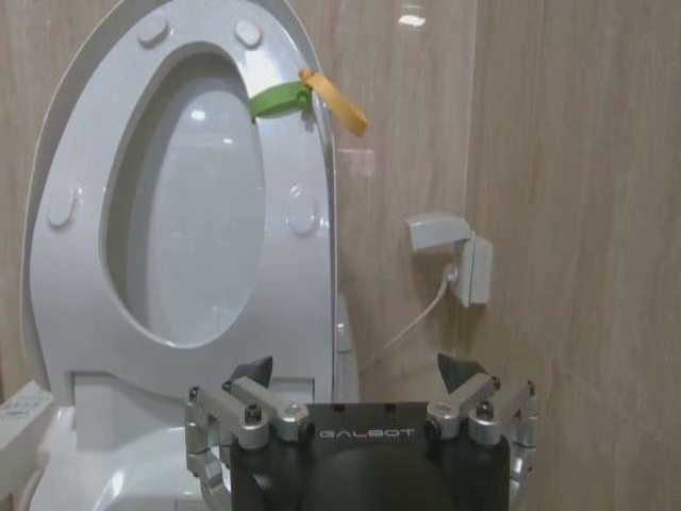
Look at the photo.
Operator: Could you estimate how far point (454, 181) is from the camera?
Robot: I'd say 30.6 inches.
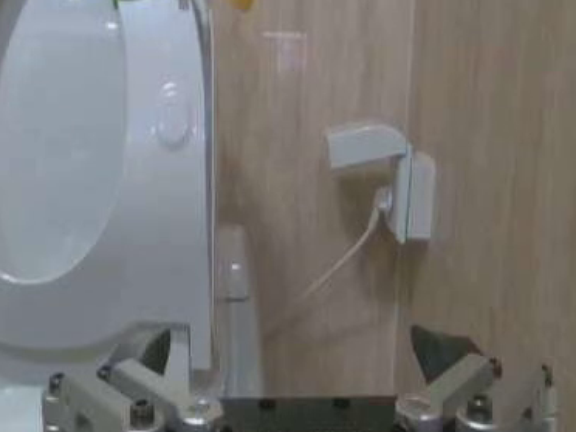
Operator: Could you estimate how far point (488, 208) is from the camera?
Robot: I'd say 22.4 inches.
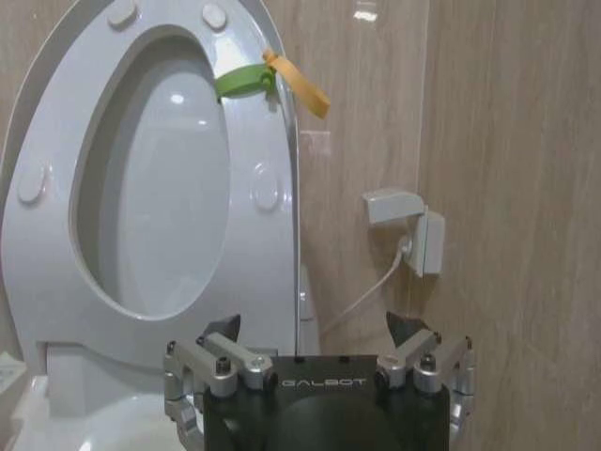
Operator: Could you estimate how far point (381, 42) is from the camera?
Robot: I'd say 28.3 inches.
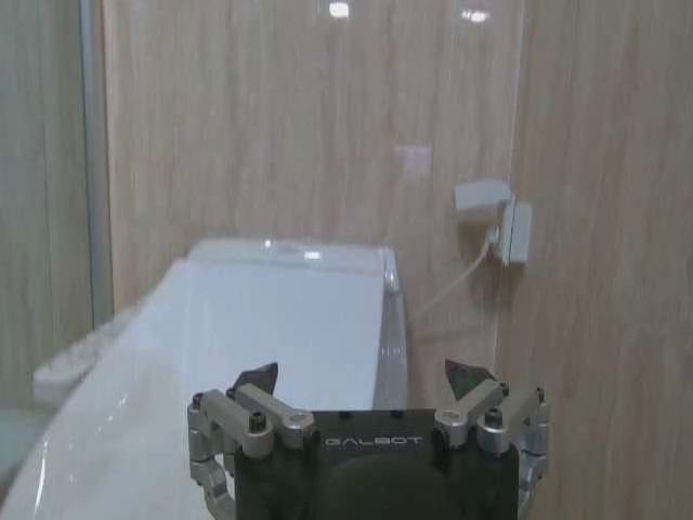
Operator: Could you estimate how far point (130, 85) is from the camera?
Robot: I'd say 36.9 inches.
